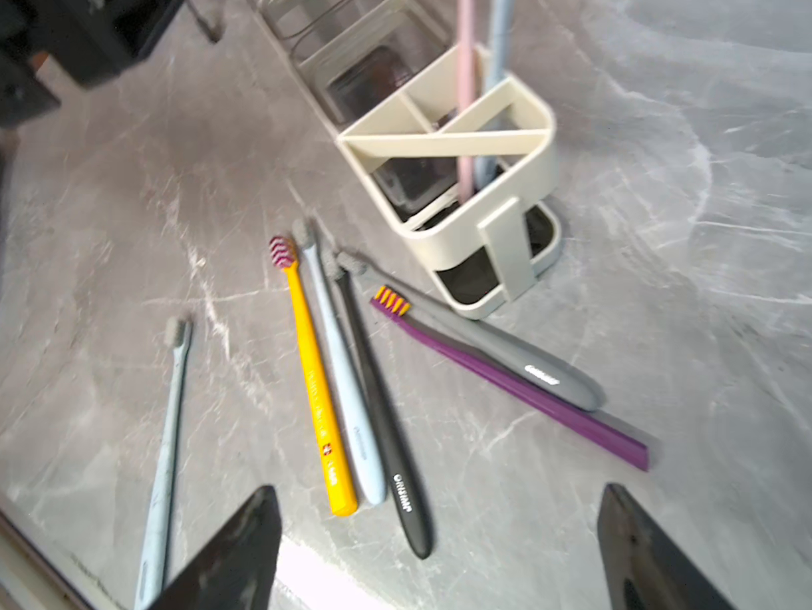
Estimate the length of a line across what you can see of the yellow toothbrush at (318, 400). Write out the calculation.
Actual size ≈ 17.6 cm
Edge pixels: (280, 236), (346, 516)
Size in the image = √((346 - 280)² + (516 - 236)²) = 288 px
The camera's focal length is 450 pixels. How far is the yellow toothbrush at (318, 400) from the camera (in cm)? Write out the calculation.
Depth = focal length × actual size / size in the image = 450 × 17.6 / 288 = 27.5 cm
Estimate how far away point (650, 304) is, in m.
0.256
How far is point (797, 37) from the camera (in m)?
0.292
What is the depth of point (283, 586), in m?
0.254
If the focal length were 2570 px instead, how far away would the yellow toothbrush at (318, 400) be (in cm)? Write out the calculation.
Depth = focal length × actual size / size in the image = 2570 × 17.6 / 288 = 157.1 cm
